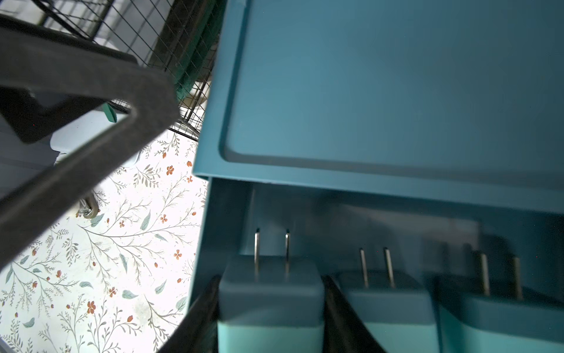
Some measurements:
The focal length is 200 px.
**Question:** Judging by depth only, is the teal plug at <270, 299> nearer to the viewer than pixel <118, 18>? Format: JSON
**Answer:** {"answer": true}

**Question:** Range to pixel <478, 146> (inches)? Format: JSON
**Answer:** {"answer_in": 2.5}

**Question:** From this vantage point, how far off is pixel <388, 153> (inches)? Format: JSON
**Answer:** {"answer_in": 2.6}

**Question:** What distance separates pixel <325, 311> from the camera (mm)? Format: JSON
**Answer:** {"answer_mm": 82}

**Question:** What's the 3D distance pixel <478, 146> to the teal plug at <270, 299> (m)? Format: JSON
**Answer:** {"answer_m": 0.084}

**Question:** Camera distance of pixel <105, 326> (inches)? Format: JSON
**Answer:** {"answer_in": 12.6}

